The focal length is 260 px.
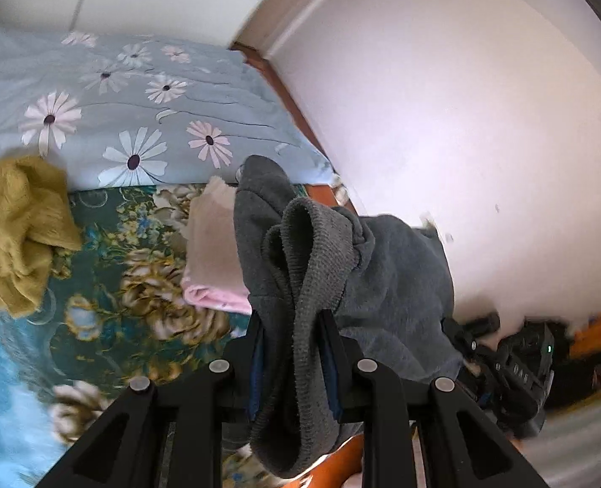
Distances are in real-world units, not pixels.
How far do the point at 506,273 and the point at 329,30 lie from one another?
256.8 cm

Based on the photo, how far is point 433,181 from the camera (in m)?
1.620

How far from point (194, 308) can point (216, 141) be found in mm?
446

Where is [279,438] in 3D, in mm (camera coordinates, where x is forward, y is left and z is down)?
(107, 10, 101)

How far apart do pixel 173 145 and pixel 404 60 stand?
6.168ft

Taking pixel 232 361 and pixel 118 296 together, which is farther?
pixel 118 296

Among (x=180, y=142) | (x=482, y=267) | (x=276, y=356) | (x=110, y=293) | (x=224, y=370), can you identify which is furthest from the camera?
(x=482, y=267)

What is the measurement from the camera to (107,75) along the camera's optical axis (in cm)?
50.1

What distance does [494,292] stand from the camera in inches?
54.62

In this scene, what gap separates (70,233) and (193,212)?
0.793 feet

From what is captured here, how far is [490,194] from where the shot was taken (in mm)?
1321

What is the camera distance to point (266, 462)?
9.9 centimetres

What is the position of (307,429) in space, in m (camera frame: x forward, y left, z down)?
(0.099, -0.004, 0.087)

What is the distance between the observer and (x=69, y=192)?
379 millimetres

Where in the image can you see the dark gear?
(518,366)

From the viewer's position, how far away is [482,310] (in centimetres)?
146.5

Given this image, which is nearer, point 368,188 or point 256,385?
point 256,385

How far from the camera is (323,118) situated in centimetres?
223.2
